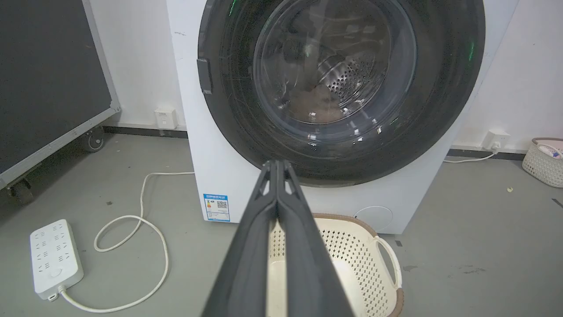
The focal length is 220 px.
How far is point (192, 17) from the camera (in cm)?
37.4
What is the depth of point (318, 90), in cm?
47.4
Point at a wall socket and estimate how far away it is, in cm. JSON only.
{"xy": [497, 135], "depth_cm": 102.2}
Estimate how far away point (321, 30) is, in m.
0.403
